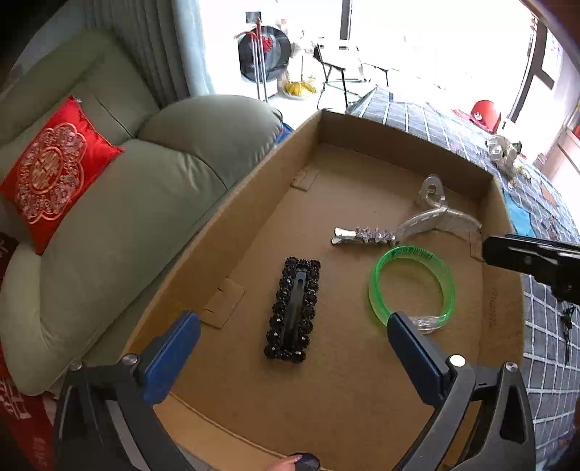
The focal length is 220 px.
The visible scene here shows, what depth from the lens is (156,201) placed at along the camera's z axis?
34.6 cm

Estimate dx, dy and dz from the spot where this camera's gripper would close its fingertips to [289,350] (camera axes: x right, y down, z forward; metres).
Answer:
(-0.002, 0.033, 0.006)

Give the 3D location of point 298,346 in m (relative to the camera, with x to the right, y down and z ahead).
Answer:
(0.004, 0.065, 0.137)

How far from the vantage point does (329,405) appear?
0.12 m

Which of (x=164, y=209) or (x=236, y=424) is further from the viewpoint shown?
(x=164, y=209)

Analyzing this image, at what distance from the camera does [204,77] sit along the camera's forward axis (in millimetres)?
594

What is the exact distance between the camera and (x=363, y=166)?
24.6 cm

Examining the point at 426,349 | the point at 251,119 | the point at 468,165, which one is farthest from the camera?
the point at 251,119

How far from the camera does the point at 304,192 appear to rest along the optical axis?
0.22 metres

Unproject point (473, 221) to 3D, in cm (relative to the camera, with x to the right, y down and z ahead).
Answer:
(18.4, -2.7, 17.1)

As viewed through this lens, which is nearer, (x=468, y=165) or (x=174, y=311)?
(x=174, y=311)

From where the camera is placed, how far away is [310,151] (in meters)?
0.25

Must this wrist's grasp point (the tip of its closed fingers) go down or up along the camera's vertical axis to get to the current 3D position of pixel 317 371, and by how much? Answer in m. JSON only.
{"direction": "down", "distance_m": 0.049}

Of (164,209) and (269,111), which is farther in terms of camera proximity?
(269,111)

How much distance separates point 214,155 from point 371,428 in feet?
1.53

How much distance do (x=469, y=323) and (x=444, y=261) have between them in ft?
0.21

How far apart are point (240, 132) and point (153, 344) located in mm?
445

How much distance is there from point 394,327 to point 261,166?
0.482ft

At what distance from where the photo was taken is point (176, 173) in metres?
0.37

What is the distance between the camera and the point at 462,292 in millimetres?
159

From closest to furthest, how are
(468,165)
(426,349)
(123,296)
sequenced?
(426,349), (468,165), (123,296)

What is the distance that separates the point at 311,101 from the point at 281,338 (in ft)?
6.53

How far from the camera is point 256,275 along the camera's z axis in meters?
0.17

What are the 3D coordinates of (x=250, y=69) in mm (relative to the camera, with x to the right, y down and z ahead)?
(-298, -1262, 1187)

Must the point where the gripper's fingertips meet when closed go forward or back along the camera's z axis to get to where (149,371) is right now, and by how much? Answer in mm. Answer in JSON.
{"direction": "back", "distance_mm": 72}

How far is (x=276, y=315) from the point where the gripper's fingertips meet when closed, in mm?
23

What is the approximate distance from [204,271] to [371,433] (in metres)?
0.16
